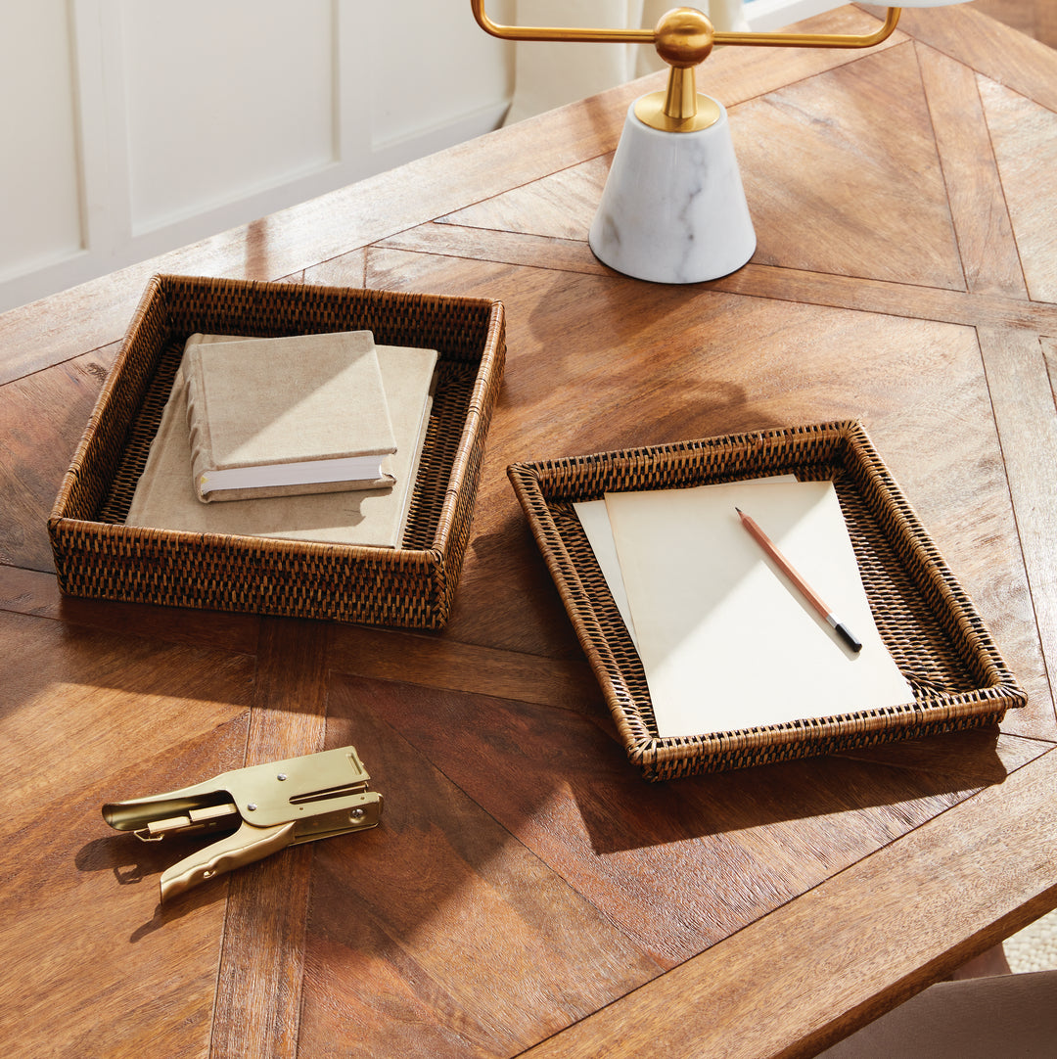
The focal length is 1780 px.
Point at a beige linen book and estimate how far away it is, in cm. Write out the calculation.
Pixel: (307, 509)
Edge pixels: (129, 512), (422, 443)
Size in the image = √((422 − 129)² + (512 − 443)²) = 301 px
Actual size ≈ 24.8 cm
Depth = focal length × actual size ÷ size in the image = 1780 × 24.8 ÷ 301 = 146.7 cm
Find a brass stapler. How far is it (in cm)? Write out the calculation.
Pixel: (253, 812)
Edge pixels: (117, 829), (374, 791)
Size in the image = √((374 − 117)² + (829 − 791)²) = 260 px
Actual size ≈ 18.8 cm
Depth = focal length × actual size ÷ size in the image = 1780 × 18.8 ÷ 260 = 128.7 cm
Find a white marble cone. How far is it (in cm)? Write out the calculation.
Pixel: (672, 206)
Edge pixels: (668, 282), (677, 133)
Size in the image = √((677 − 668)² + (282 − 133)²) = 149 px
Actual size ≈ 14.7 cm
Depth = focal length × actual size ÷ size in the image = 1780 × 14.7 ÷ 149 = 175.6 cm
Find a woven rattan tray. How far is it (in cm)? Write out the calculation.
Pixel: (885, 566)
Edge pixels: (525, 511), (1024, 697)
Size in the image = √((1024 − 525)² + (697 − 511)²) = 533 px
Actual size ≈ 43.5 cm
Depth = focal length × actual size ÷ size in the image = 1780 × 43.5 ÷ 533 = 145.3 cm
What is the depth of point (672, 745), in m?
1.318
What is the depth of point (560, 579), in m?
1.436
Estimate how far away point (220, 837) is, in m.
1.291
